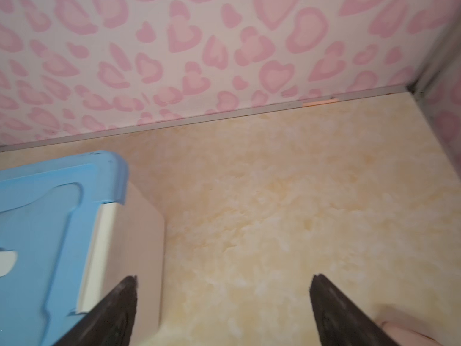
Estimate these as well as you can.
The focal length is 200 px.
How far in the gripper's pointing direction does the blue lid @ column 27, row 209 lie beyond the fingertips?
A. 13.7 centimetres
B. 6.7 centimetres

A

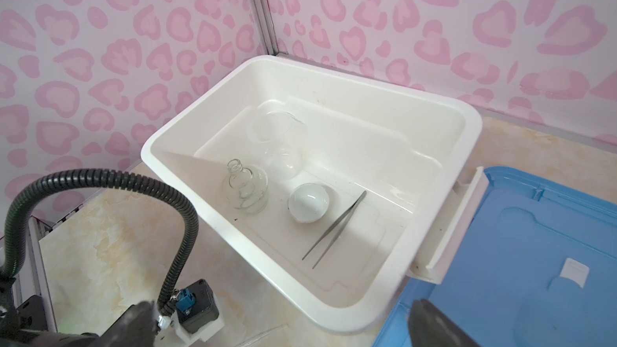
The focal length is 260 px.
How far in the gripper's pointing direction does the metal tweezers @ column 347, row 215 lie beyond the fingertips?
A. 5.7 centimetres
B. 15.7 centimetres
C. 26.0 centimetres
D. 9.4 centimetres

C

